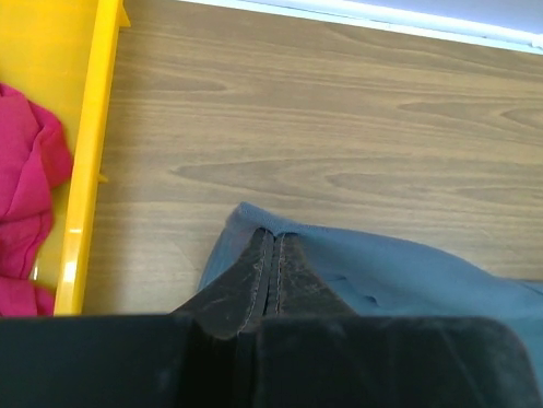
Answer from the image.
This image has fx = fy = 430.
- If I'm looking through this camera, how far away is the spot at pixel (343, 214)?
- 34.2 centimetres
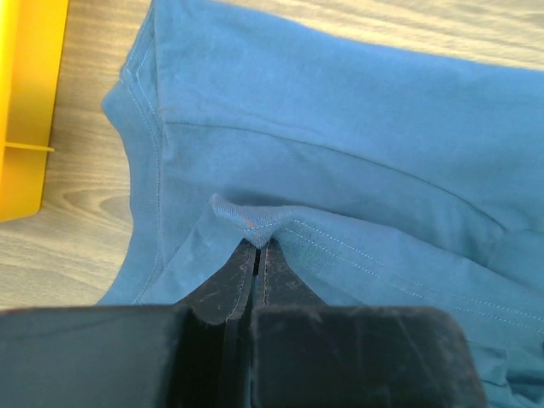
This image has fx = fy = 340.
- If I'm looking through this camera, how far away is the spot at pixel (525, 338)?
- 19.7 centimetres
